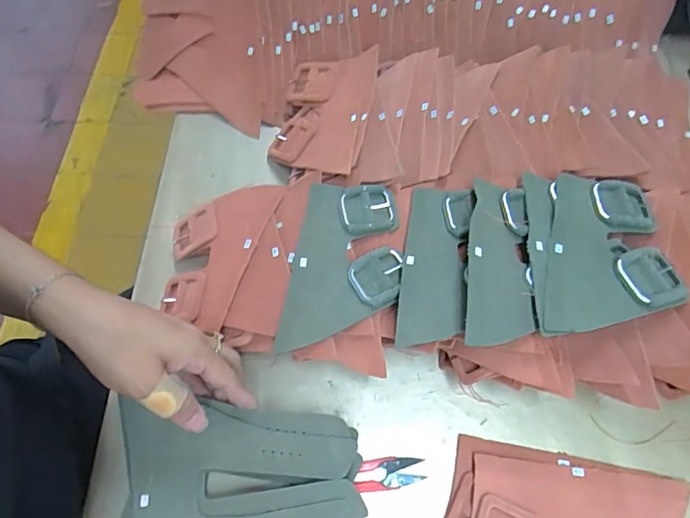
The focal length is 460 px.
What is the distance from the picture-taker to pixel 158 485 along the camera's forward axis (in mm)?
348

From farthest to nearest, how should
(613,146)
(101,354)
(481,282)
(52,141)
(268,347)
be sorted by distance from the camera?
(52,141)
(613,146)
(268,347)
(481,282)
(101,354)

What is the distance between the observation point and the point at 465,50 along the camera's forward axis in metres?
0.496

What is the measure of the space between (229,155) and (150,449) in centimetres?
29.0

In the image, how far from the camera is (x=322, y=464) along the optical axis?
0.344m

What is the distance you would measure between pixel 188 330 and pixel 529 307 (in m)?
0.240

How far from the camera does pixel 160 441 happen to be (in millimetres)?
360

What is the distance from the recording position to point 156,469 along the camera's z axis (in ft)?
1.154

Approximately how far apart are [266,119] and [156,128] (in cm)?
94.5

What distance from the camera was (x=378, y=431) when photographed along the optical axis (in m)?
0.375

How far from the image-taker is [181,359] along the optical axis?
0.306 meters

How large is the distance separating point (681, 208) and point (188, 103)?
48.6cm

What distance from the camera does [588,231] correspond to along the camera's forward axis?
14.11 inches

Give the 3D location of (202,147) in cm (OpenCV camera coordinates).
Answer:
(-15.1, -11.8, 48.5)

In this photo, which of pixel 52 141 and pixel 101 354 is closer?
pixel 101 354

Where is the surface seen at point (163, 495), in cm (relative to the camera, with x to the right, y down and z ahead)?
(-13.6, 17.8, 34.4)

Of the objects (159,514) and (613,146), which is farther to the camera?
(613,146)

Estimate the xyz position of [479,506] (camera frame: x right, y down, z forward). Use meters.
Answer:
(0.100, 0.183, 0.339)

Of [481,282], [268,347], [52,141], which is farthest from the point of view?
[52,141]

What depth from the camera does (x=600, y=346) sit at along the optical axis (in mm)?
329

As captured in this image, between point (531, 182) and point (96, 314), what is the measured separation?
0.340 m

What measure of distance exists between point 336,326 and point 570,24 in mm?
422

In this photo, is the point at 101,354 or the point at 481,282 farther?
the point at 481,282
